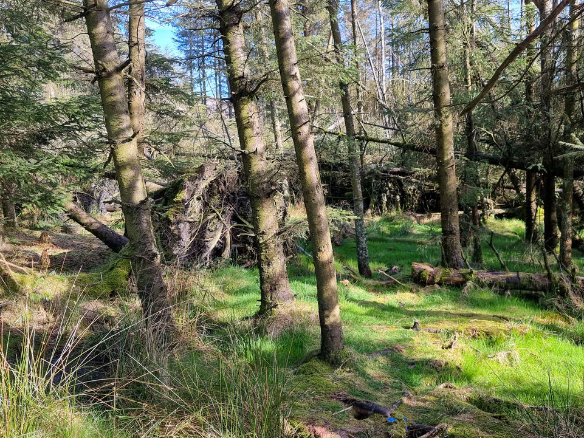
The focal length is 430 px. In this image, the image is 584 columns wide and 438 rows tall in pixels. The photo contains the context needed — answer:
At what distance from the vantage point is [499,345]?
199 inches

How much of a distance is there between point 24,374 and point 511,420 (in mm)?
3513

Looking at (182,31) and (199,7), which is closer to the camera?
(199,7)

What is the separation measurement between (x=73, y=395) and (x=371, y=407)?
7.01 ft

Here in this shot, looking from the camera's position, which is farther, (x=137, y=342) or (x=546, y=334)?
(x=546, y=334)

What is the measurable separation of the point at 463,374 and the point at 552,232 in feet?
23.0

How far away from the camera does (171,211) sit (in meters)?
9.24

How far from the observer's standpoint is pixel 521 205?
49.8 ft

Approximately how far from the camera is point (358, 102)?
1182 centimetres

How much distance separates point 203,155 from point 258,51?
9.56 feet

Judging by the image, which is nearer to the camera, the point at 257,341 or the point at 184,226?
the point at 257,341

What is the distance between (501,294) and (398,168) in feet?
21.7

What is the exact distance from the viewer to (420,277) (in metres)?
8.41

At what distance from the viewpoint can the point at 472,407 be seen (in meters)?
3.47

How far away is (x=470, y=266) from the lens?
8650 millimetres

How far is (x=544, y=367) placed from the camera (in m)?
4.41

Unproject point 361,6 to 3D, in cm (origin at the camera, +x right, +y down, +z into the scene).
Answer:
(434, -1324, 2628)

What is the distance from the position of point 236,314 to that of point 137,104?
6.72 metres

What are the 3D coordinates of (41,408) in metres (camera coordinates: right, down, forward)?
(-1.63, 1.24, 2.95)

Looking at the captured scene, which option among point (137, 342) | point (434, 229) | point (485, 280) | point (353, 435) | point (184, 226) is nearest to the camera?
point (353, 435)

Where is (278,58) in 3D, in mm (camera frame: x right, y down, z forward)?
(-121, -1550, 4152)

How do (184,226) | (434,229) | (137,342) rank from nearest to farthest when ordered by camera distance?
(137,342), (184,226), (434,229)

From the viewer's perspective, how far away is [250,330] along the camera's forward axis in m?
5.33
